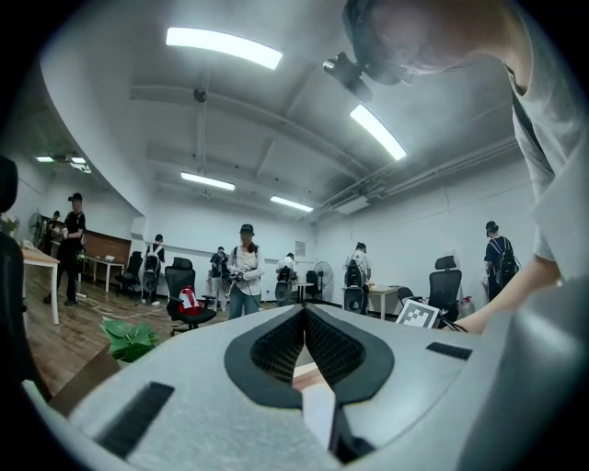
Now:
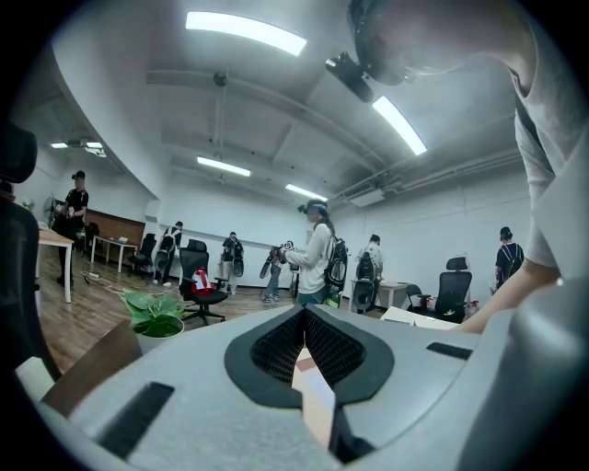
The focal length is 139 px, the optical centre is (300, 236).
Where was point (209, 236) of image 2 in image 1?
[196, 253]
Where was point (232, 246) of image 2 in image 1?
[219, 261]
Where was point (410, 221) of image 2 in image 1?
[396, 224]
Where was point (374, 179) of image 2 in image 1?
[357, 187]
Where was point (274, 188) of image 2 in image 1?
[259, 200]
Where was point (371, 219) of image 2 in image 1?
[357, 226]
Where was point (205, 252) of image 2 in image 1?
[191, 269]
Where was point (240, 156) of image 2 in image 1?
[224, 171]
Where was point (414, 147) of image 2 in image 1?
[394, 153]
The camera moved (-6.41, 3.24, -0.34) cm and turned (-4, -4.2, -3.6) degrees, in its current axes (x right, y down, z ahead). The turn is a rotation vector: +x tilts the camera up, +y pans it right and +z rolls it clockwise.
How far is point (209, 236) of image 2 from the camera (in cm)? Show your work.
Same point in image 1: (196, 253)
Lens distortion: too large to triangulate
Depth by eye ≈ 359.5 cm
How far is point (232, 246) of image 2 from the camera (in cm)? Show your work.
Same point in image 1: (219, 261)
Lens distortion: too large to triangulate
Depth by eye ≈ 312.3 cm
